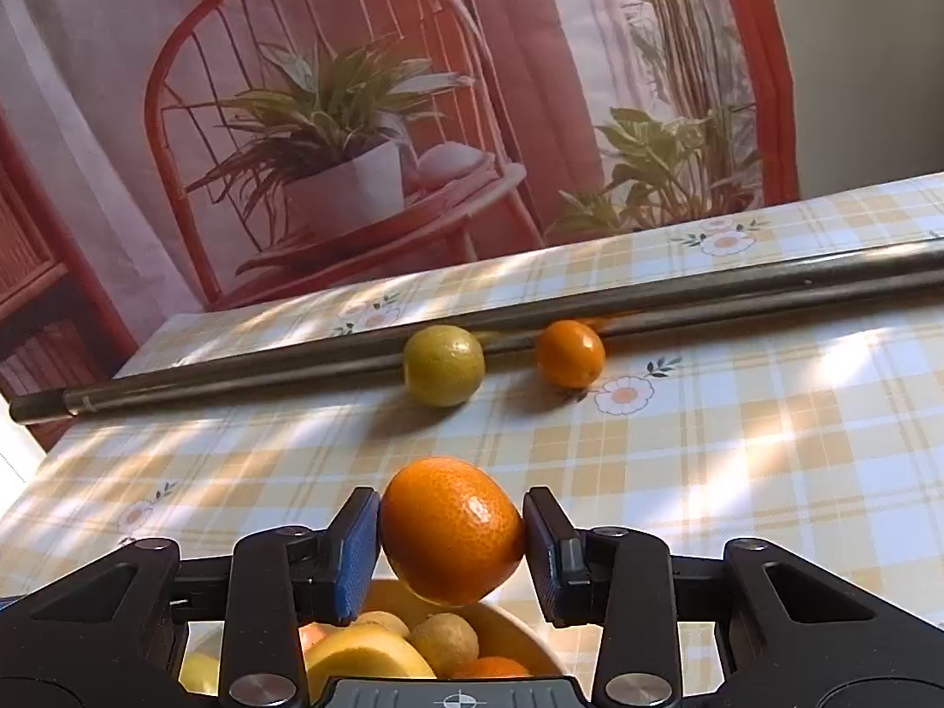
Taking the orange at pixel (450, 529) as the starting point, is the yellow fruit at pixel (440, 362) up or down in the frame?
Up
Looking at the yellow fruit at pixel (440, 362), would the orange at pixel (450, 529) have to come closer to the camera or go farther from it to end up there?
Farther
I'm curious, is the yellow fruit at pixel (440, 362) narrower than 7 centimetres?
Yep
